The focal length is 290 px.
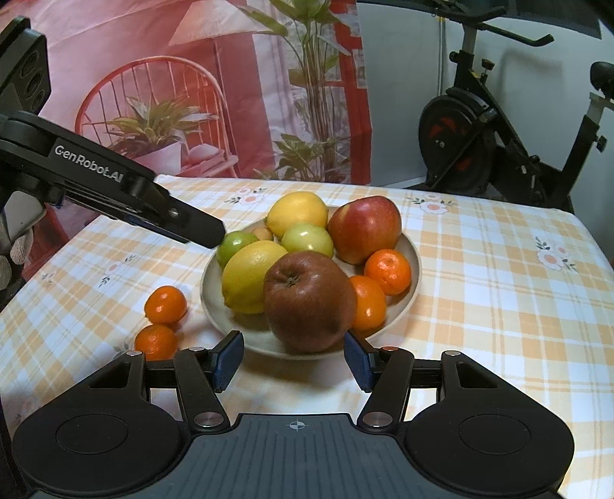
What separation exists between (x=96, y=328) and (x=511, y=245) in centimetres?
47.8

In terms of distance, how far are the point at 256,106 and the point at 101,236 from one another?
534 millimetres

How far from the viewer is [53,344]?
9.57 inches

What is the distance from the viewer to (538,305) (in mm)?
190

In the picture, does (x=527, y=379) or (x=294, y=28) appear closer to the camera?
(x=527, y=379)

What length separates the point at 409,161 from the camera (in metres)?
1.391

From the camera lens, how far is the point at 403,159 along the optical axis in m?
1.375

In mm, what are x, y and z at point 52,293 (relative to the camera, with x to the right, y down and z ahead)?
(-371, 39, 322)

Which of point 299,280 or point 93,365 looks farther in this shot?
point 93,365

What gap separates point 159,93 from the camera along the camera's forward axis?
54.7 cm

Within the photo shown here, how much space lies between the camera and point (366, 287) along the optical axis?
0.203 meters

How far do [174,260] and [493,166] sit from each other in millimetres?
1186

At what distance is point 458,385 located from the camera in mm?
65

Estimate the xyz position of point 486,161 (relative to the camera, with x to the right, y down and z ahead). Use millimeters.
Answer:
(765, -427, 895)

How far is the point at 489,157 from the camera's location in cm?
87.7

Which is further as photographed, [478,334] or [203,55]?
[203,55]

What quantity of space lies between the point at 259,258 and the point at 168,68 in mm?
634

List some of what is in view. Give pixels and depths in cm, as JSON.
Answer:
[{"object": "dark brown apple", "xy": [309, 301], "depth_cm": 15.7}, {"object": "table", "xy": [498, 291], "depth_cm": 21.5}, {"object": "plate", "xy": [416, 268], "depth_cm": 22.3}]
